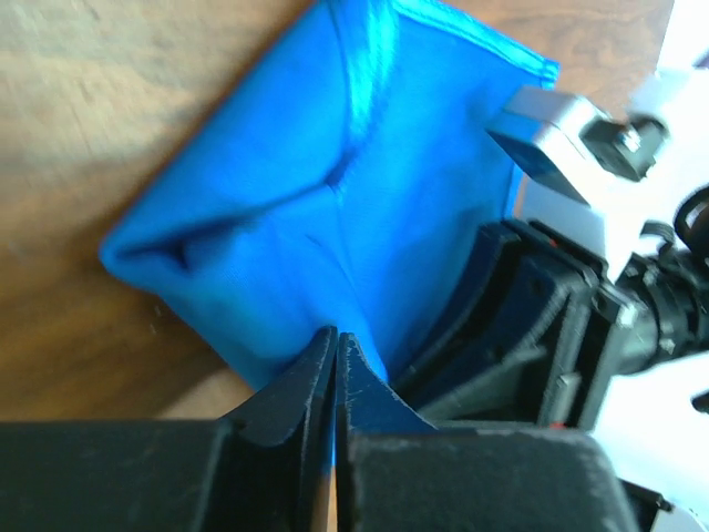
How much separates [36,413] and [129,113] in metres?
0.08

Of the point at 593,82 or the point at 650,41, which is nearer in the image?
the point at 593,82

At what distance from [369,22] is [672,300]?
18.2 centimetres

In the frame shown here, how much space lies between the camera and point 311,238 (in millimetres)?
139

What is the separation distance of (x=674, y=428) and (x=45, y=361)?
0.79 meters

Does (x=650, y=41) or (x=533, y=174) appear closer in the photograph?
(x=533, y=174)

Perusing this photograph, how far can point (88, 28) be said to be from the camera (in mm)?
88

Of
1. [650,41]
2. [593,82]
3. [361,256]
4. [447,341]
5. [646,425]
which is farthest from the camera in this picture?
[646,425]

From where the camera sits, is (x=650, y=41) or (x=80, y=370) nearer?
(x=80, y=370)

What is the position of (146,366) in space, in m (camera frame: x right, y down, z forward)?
(-0.061, 0.028, 0.123)

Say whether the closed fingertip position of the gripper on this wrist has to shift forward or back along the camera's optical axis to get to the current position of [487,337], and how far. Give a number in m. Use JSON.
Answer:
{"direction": "forward", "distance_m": 0.040}

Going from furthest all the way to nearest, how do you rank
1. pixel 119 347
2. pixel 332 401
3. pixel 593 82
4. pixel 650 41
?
pixel 650 41, pixel 593 82, pixel 119 347, pixel 332 401

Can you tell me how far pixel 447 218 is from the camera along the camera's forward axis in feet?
0.70

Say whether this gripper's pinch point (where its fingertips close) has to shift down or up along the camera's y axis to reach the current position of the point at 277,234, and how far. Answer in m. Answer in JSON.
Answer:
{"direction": "up", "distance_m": 0.034}

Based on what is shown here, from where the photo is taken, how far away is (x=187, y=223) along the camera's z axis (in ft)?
0.35

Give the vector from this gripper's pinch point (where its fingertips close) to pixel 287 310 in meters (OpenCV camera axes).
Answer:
(-0.013, -0.013, -0.024)

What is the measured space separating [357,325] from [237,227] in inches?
2.39

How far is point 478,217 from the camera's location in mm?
235

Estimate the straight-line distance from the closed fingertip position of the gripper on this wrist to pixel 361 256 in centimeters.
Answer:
4.0

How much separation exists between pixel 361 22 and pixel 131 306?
105 millimetres

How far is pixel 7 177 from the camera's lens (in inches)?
3.40

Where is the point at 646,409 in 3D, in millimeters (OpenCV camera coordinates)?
(436, 214, 653)

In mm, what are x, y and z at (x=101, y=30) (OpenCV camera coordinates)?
(-55, -50, 90)

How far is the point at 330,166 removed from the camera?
0.14 m

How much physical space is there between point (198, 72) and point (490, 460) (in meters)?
0.11

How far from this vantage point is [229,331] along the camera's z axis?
0.376ft

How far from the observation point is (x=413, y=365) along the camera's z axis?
0.21m
